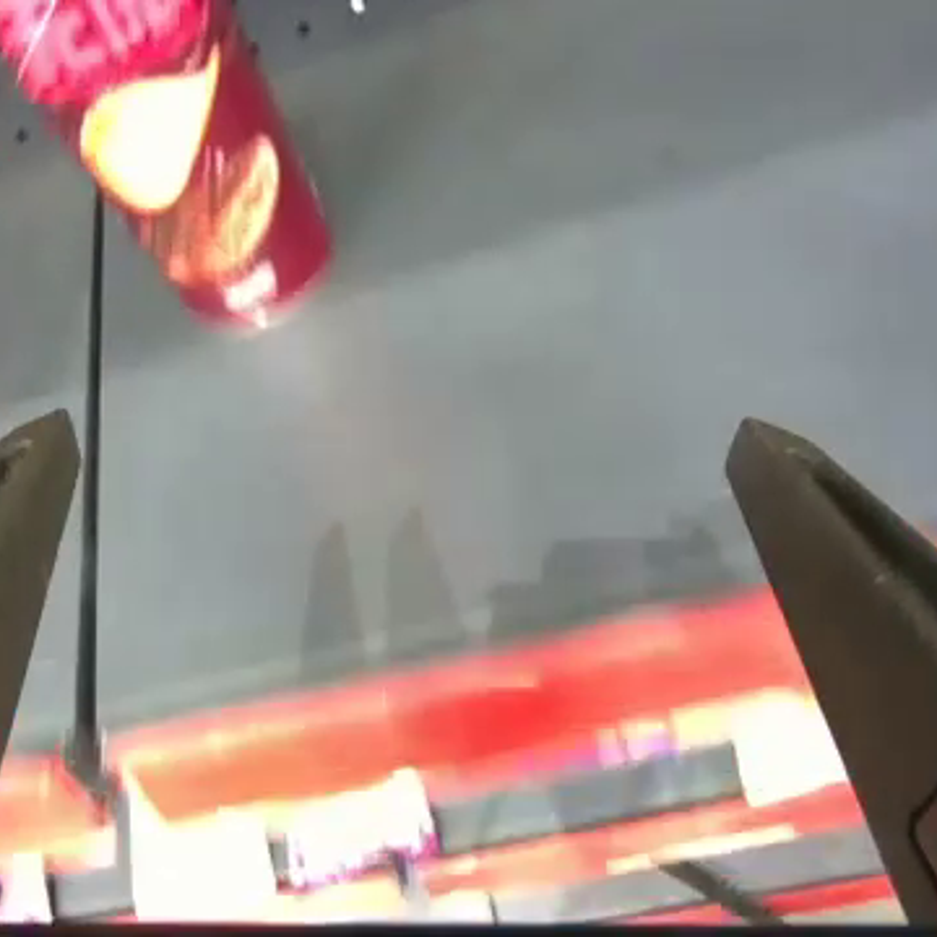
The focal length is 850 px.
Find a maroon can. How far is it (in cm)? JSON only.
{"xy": [134, 66], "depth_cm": 23.7}
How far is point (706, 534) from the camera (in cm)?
22.7
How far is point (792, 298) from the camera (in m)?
0.26
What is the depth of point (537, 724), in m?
0.24
